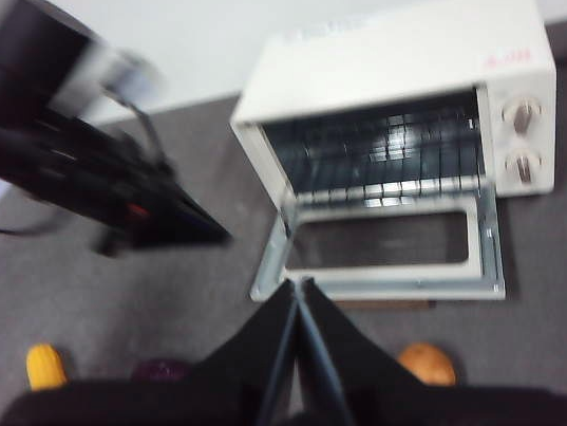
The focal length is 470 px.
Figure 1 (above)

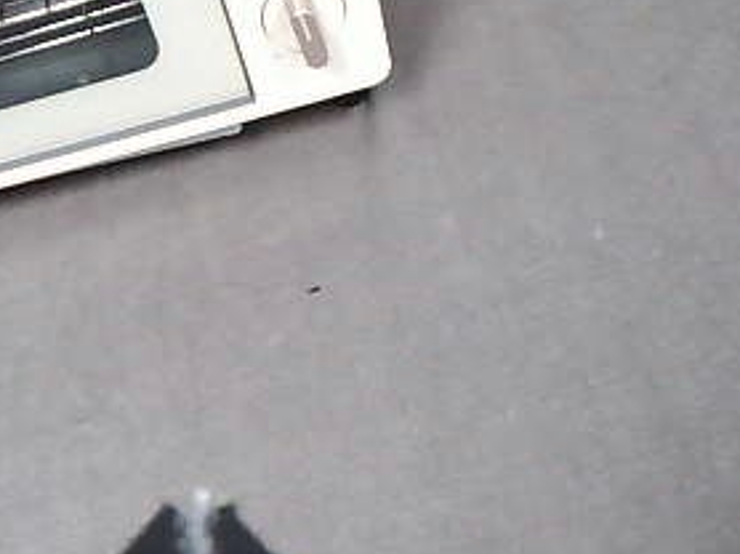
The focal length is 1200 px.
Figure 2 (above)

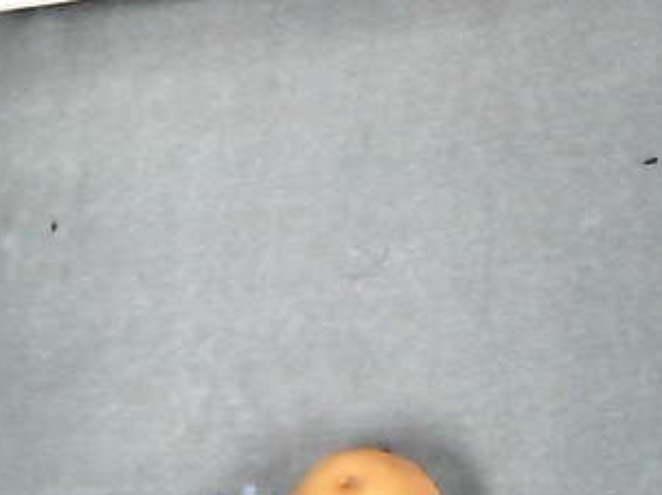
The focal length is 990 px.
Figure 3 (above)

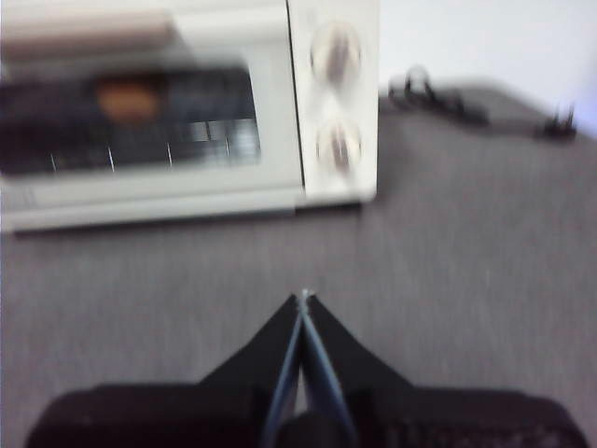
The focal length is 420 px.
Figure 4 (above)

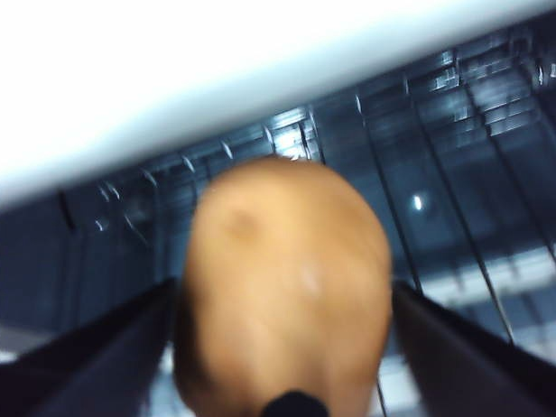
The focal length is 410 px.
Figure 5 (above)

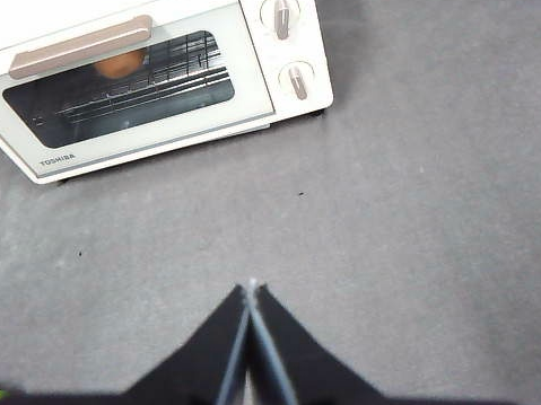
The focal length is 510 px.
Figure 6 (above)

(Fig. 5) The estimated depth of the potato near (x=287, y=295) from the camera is 9.3 cm.
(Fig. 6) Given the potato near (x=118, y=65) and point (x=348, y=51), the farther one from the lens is point (x=348, y=51).
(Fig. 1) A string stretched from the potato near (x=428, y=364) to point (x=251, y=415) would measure 42.6 cm.
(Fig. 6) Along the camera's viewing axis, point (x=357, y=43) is 65.4 cm out.
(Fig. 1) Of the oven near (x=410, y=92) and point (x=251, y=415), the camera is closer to point (x=251, y=415).
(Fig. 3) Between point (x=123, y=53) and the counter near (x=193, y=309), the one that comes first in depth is the counter near (x=193, y=309).
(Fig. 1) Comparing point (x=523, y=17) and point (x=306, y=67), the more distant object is point (x=306, y=67).
